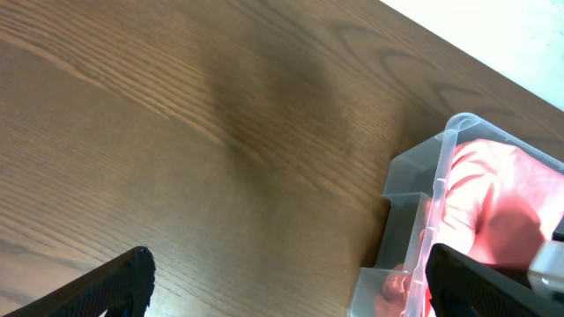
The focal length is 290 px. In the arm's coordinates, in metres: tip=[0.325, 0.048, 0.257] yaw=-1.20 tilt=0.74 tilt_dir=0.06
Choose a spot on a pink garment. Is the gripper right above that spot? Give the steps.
Pink garment: at (502, 202)
Going straight down, the gripper lands at: (223, 235)
Offset right in the image ≈ 0.259 m
Offset up in the image ≈ 0.036 m
Image right, in the arm's axes = (cos(yaw), sin(yaw)) = (cos(-1.20), sin(-1.20)) = (0.362, -0.932)
Image up, in the arm's axes = (-sin(yaw), cos(yaw)) = (0.932, 0.362)
Move = offset right · image right + offset up · image up = 0.259 · (0.362, -0.932) + 0.036 · (0.932, 0.362) = (0.127, -0.228) m
Goal = tip + move = (0.325, 0.048) + (0.127, -0.228) = (0.452, -0.180) m
Distance to move = √(0.127² + (-0.228)²) = 0.261 m
Lined up (within 0.02 m)? 0.261 ≥ 0.02, so no
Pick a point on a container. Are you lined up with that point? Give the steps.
Container: at (414, 176)
Going straight down, the gripper lands at: (223, 235)
Offset right in the image ≈ 0.220 m
Offset up in the image ≈ 0.073 m
Image right, in the arm's axes = (cos(yaw), sin(yaw)) = (cos(-1.20), sin(-1.20)) = (0.362, -0.932)
Image up, in the arm's axes = (-sin(yaw), cos(yaw)) = (0.932, 0.362)
Move = offset right · image right + offset up · image up = 0.220 · (0.362, -0.932) + 0.073 · (0.932, 0.362) = (0.148, -0.179) m
Goal = tip + move = (0.325, 0.048) + (0.148, -0.179) = (0.473, -0.131) m
Distance to move = √(0.148² + (-0.179)²) = 0.232 m
Lined up (within 0.02 m)? 0.232 ≥ 0.02, so no
